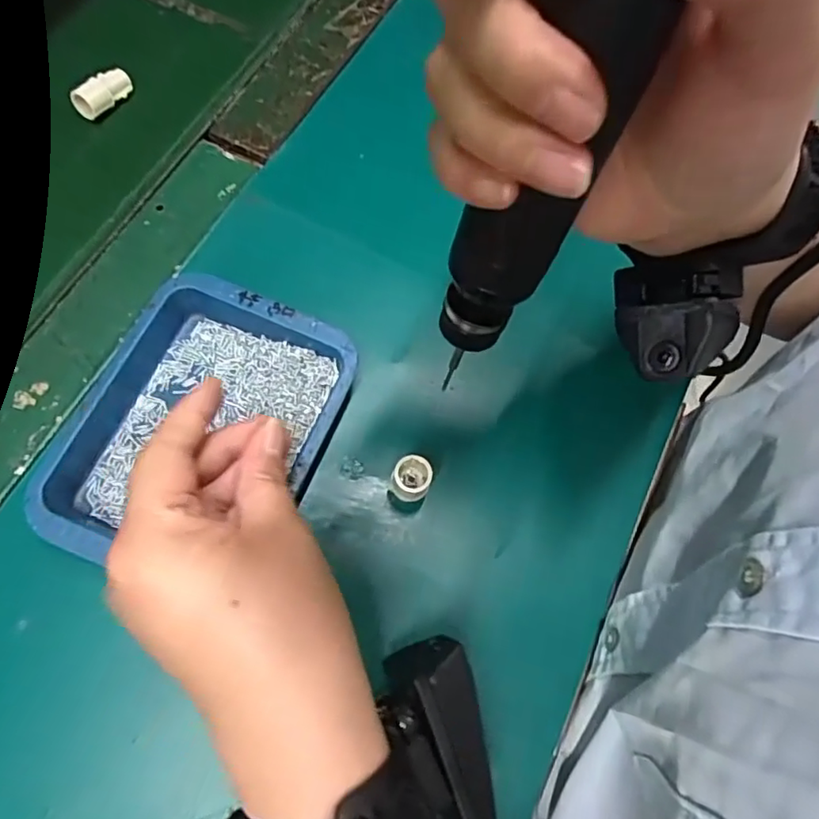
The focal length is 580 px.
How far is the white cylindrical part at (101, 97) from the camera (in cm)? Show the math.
Edges: (75, 110), (128, 74)
Physical size ≈ 4.3 cm
Size in pixels = sqrt((128 - 75)^2 + (110 - 74)^2) = 64 px
Distance from the camera = focal length * physical size / size in pixels = 580 * 4.3 / 64 = 39.0 cm
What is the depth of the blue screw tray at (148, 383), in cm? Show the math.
Edges: (240, 287), (101, 565)
Physical size ≈ 16.3 cm
Size in pixels = sqrt((240 - 101)^2 + (565 - 287)^2) = 311 px
Distance from the camera = focal length * physical size / size in pixels = 580 * 16.3 / 311 = 30.4 cm
